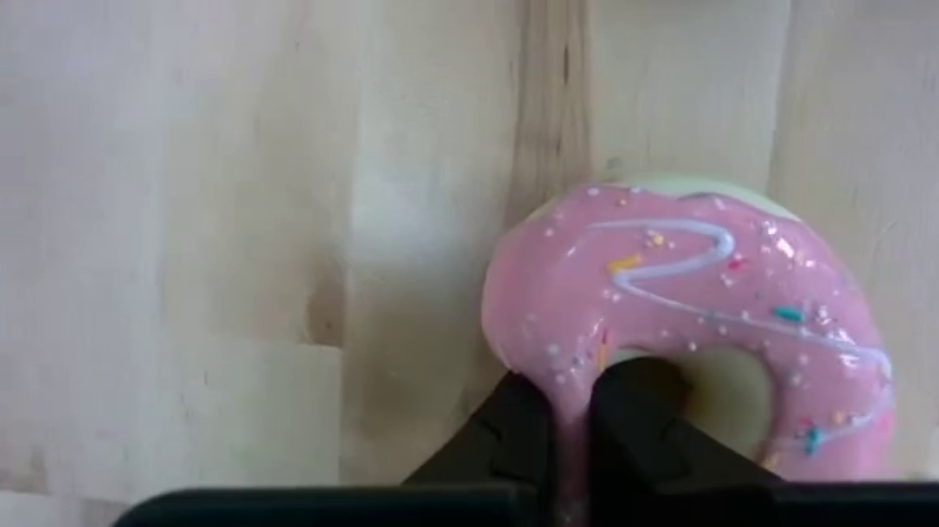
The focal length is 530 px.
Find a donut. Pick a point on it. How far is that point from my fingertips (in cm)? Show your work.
Where the fingertips would meet: pixel (569, 378), depth ≈ 10.9 cm
Donut: pixel (663, 267), depth ≈ 8.8 cm
Ahead = object depth - fingertip depth = 8.8 - 10.9 = -2.1 cm
Right of the fingertips ≈ 1.3 cm
Down from the fingertips ≈ -2.2 cm
Distance = √(ahead² + right² + down²) = √((-2.1)² + 1.3² + (-2.2)²) = 3.3 cm
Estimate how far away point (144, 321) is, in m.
0.120
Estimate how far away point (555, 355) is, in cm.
8.5
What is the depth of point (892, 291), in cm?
11.2
